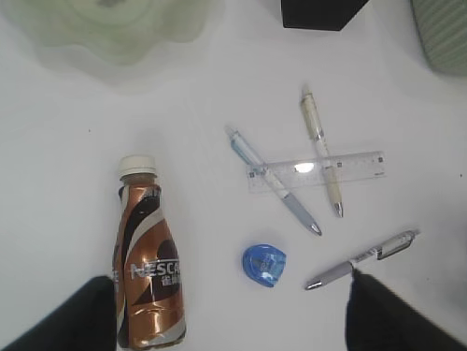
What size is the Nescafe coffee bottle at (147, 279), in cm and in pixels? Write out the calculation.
Real span ≈ 16.0 cm
Edge pixels: (140, 156), (152, 347)
Span in the image = √((152 - 140)² + (347 - 156)²) = 191 px
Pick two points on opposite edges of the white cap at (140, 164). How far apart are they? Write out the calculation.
Real span ≈ 3.1 cm
Edge pixels: (119, 167), (154, 163)
Span in the image = √((154 - 119)² + (167 - 163)²) = 35 px
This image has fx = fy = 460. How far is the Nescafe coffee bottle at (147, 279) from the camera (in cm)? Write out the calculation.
Distance = focal length · real span / span in the image = 460 · 16.0 / 191 = 38.5 cm
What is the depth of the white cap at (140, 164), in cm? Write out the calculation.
Distance = focal length · real span / span in the image = 460 · 3.1 / 35 = 40.7 cm
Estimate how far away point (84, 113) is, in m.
0.44
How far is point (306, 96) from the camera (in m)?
0.50
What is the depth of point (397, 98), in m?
0.54
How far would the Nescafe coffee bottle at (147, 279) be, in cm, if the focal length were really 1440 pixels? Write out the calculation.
Distance = focal length · real span / span in the image = 1440 · 16.0 / 191 = 120.6 cm
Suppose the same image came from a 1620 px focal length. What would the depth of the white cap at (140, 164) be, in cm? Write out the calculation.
Distance = focal length · real span / span in the image = 1620 · 3.1 / 35 = 143.5 cm
